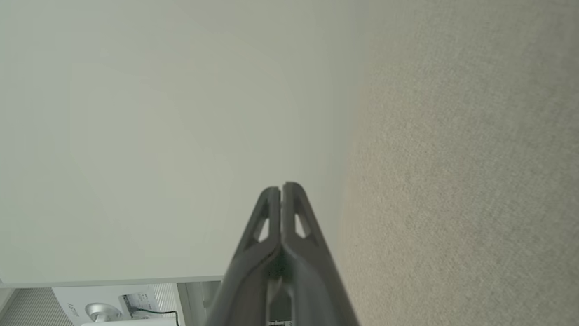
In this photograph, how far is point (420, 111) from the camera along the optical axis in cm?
24.9

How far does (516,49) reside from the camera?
16.2 cm

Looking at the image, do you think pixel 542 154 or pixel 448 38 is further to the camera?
pixel 448 38

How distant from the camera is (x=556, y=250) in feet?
0.47

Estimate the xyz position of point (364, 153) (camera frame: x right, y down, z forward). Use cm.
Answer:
(8.2, -1.0, 38.3)

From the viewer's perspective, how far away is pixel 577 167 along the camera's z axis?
13.4 centimetres

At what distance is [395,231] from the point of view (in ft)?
0.97

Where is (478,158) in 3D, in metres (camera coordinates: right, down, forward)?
(0.102, -0.002, 0.190)

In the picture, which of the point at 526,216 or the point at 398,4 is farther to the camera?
the point at 398,4

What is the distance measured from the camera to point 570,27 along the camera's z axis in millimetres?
135

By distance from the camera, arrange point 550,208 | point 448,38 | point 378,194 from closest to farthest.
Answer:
point 550,208 < point 448,38 < point 378,194

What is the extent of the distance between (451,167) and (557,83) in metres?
0.08

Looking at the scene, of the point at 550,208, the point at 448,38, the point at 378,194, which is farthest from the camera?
the point at 378,194

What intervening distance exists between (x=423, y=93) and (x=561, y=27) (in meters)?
0.11

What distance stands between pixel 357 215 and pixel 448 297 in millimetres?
203

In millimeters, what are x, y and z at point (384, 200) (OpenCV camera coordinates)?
(87, 35, 320)

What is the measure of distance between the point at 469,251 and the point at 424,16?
162 mm

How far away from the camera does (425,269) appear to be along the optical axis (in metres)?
0.25

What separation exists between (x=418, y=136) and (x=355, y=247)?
212 millimetres

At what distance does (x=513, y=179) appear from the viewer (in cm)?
16.5

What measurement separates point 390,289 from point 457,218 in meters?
0.13

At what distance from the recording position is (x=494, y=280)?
18.0 centimetres

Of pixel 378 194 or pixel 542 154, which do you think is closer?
pixel 542 154
